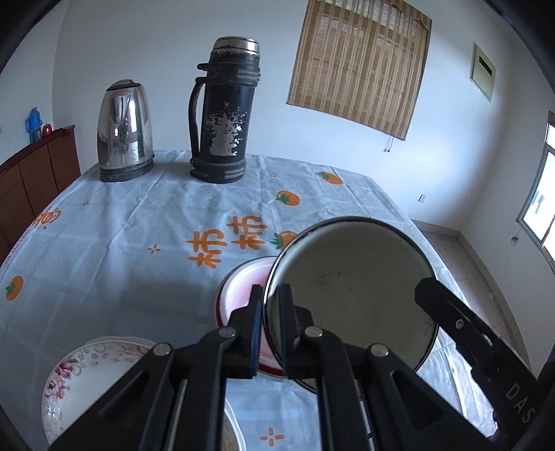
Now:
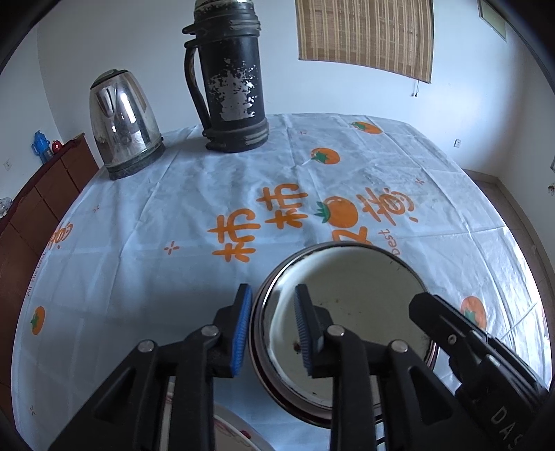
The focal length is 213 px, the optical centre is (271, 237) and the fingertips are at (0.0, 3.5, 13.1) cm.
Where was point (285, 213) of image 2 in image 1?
[247, 238]
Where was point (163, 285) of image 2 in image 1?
[143, 275]
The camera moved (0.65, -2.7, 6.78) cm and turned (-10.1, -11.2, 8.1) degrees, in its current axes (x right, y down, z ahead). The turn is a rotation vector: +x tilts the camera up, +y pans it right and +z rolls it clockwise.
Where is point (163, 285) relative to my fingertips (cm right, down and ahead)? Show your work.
In image 1: (143, 275)
Lens distortion: too large to triangulate
Depth ~ 20.5 cm
Right of the camera ~ -11.7 cm
Down from the camera ~ 5.3 cm
From the fingertips = (right, down, depth) - fingertips = (-11.7, 5.3, 20.5) - (0.0, 3.5, 13.1) = (-11.7, 1.8, 7.4) cm
Is that point where the fingertips would close? no
